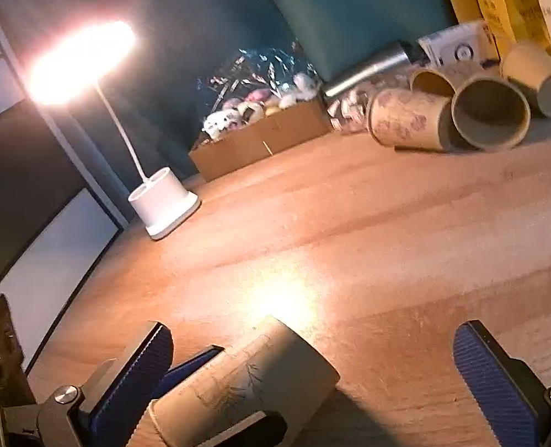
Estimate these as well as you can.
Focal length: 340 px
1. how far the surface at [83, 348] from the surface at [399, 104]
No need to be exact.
about 50 cm
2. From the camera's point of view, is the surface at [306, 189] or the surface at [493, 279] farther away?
the surface at [306, 189]
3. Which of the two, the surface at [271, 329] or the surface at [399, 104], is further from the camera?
the surface at [399, 104]
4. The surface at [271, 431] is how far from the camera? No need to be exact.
about 12 cm
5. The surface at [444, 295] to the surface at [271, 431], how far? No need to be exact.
about 14 cm
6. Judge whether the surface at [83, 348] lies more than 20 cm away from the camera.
yes
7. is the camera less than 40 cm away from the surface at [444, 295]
yes
